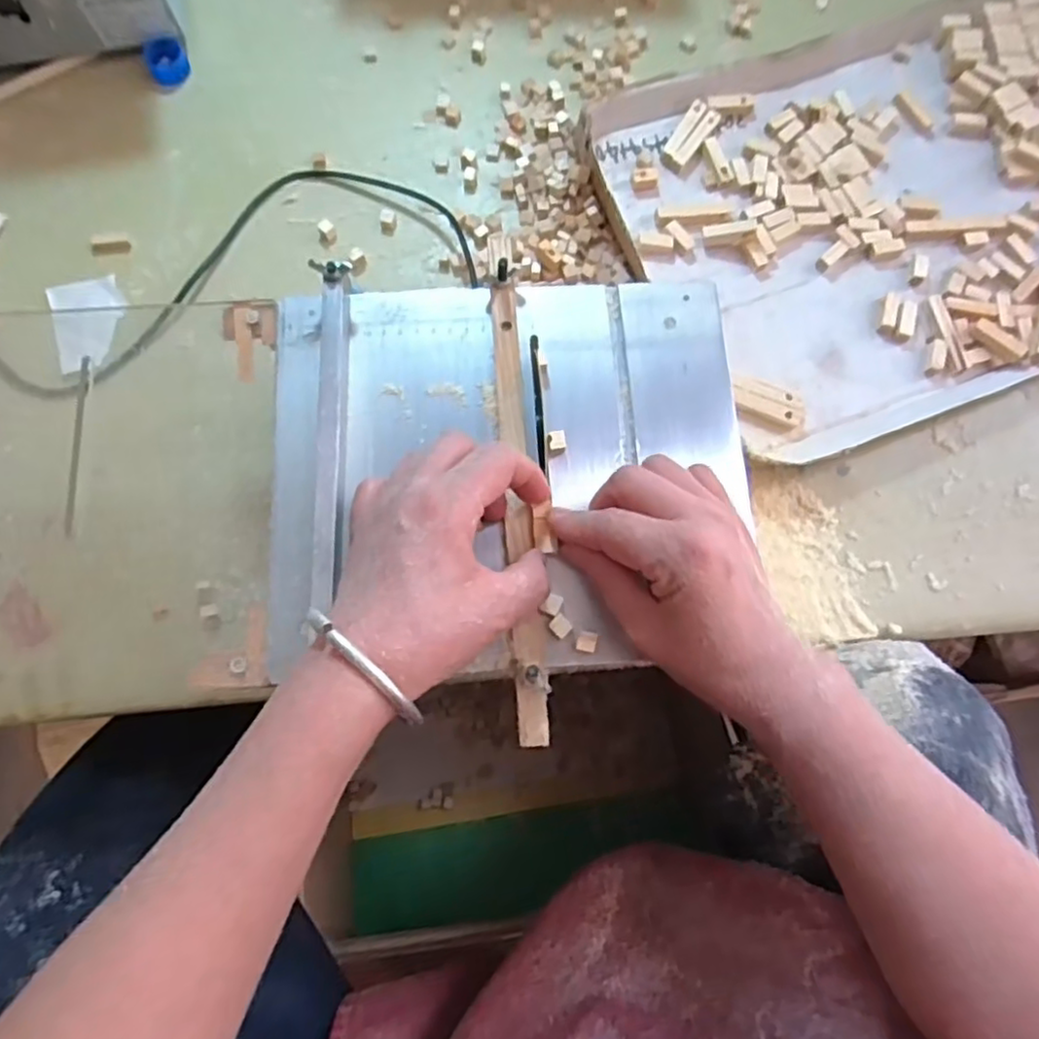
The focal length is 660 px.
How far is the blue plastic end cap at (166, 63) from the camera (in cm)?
54.1
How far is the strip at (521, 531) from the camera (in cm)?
36.4
